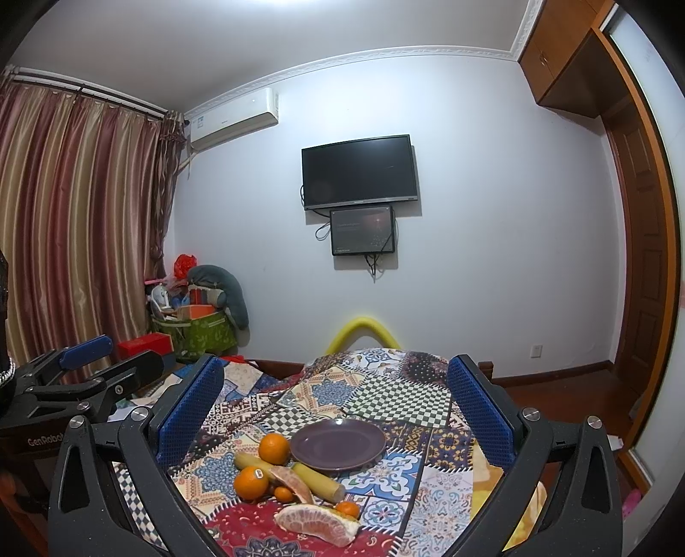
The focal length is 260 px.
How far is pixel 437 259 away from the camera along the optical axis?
5.123 ft

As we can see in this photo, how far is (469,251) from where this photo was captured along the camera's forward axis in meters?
1.499

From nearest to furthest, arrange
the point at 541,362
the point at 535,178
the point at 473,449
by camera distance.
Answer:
the point at 473,449
the point at 535,178
the point at 541,362

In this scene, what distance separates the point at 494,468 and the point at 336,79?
2266mm

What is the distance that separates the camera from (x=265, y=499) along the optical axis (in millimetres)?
317

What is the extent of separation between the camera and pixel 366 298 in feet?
5.630

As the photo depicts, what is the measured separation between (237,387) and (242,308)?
34.73 inches

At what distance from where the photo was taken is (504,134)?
1.306 m

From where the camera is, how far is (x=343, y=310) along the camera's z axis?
1.767 metres

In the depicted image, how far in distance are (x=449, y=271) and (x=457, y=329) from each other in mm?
380

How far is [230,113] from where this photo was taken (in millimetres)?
1696

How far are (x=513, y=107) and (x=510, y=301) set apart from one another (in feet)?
4.579

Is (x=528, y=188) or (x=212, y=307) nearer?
(x=528, y=188)

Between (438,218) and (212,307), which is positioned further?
(212,307)

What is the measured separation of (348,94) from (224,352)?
2.145m

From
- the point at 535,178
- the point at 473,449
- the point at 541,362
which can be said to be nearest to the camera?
the point at 473,449

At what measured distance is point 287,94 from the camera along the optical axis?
1.682 metres

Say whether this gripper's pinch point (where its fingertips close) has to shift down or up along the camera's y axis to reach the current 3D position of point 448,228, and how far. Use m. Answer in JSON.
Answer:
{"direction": "up", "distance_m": 0.383}

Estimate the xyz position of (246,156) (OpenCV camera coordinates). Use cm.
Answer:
(-69.3, -100.7, 184.0)

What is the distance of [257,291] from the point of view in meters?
1.923

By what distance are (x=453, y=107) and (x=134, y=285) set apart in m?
2.626

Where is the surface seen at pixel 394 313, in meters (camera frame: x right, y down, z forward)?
(0.390, 0.187, 1.678)

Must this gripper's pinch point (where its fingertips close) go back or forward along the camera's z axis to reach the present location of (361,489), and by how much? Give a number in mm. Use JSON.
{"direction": "forward", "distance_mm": 212}

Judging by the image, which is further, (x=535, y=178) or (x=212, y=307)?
(x=212, y=307)

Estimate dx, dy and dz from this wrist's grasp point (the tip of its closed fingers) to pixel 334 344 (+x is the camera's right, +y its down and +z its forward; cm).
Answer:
(0.0, 37.2, 164.5)

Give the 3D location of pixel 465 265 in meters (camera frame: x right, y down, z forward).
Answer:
(0.820, -0.119, 1.514)

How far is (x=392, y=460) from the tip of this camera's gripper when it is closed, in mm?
428
